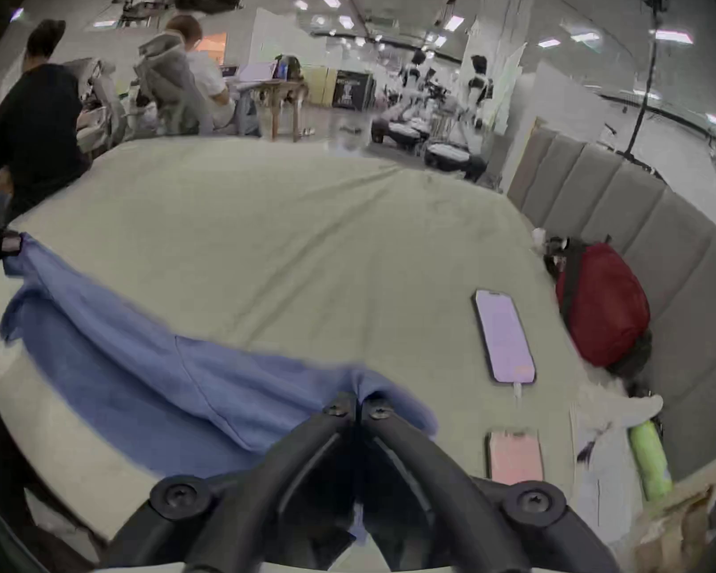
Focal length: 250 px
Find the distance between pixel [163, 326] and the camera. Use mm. about 241 mm
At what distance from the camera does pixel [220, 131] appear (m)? about 1.091 m
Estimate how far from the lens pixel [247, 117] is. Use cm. about 118.6 cm
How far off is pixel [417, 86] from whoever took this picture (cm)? about 264.9 cm
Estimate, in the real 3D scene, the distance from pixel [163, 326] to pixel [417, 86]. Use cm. about 379.0 cm
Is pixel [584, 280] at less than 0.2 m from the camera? no
